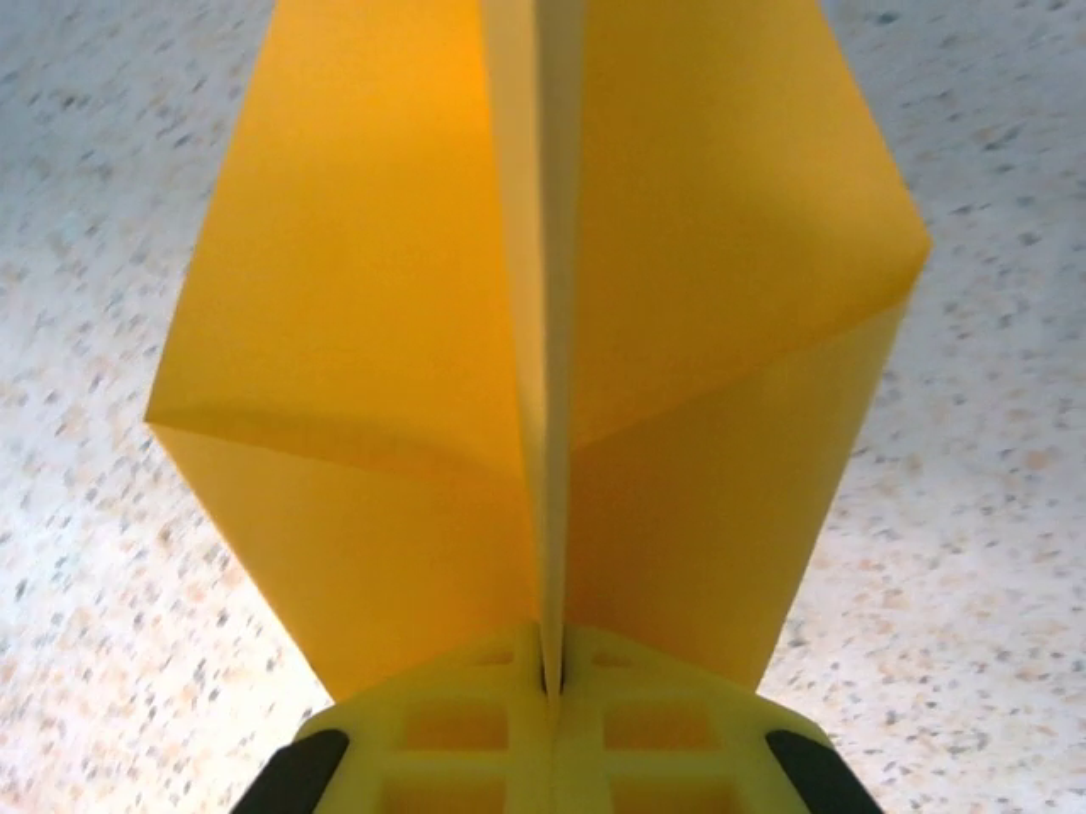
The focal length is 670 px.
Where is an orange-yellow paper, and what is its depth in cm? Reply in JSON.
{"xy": [462, 204], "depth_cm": 7.5}
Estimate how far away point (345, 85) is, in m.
0.075
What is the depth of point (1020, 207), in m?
0.132
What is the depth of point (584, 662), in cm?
7.7
